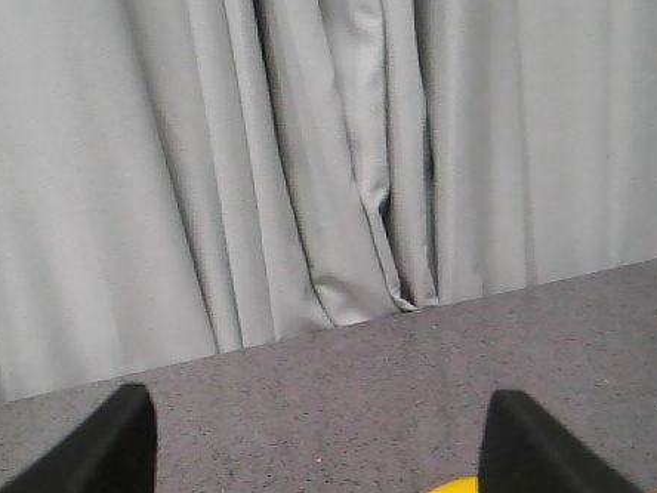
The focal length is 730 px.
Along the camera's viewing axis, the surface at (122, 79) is 61 centimeters out.
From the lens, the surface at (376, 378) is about 64 centimeters away.
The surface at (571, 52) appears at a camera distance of 74 centimeters.
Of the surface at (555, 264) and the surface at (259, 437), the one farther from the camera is the surface at (555, 264).
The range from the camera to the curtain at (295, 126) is 65 centimeters.
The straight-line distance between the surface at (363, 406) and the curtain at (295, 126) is 25 centimeters.
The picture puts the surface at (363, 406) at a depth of 61 centimeters.
